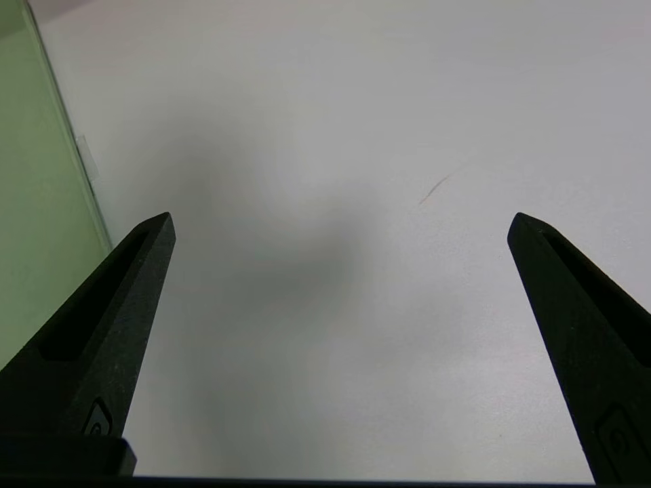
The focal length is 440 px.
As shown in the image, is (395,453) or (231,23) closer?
(395,453)

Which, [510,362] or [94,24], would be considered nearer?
[510,362]

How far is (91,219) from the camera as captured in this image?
28.0 centimetres

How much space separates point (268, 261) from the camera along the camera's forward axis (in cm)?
27.1

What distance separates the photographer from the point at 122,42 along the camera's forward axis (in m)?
0.288

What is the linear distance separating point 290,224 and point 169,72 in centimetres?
13.0

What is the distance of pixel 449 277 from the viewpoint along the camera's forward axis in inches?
10.35

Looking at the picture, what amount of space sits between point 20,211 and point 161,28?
0.155m

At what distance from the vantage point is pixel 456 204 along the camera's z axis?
0.265 meters

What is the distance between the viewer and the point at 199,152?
279 mm

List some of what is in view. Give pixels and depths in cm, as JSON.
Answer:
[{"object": "table", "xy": [372, 135], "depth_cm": 27.2}]

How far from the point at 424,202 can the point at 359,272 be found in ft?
0.186

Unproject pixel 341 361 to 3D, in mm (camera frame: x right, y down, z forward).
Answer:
(9, 71, 264)

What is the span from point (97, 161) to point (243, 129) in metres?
0.101

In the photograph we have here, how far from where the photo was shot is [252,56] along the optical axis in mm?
281

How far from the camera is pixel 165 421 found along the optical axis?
0.884 ft

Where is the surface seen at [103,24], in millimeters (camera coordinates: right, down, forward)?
(-151, -150, 290)
